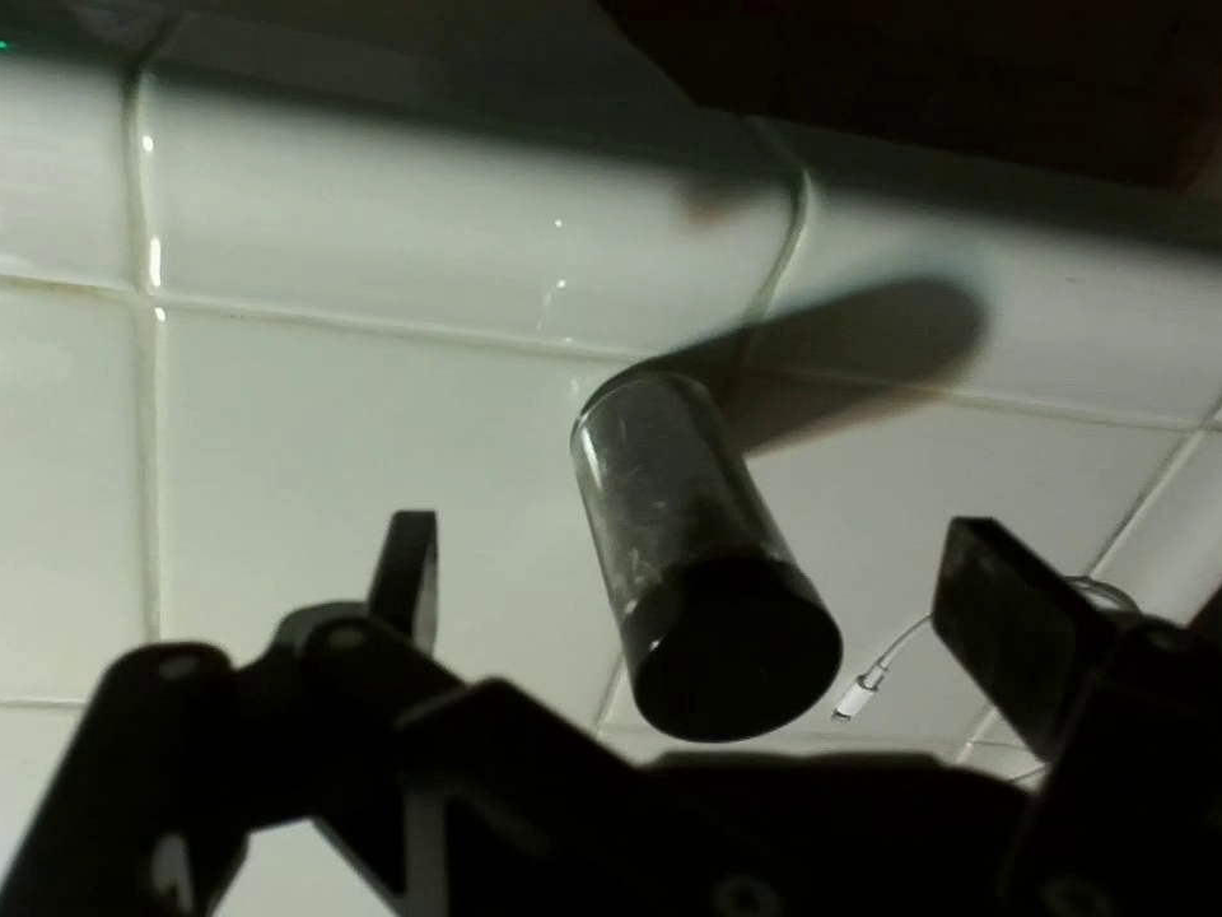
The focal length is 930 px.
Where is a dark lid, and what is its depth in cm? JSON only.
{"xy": [740, 657], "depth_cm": 19.3}
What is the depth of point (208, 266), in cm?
22.5
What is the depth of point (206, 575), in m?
0.284
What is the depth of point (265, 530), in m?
0.276
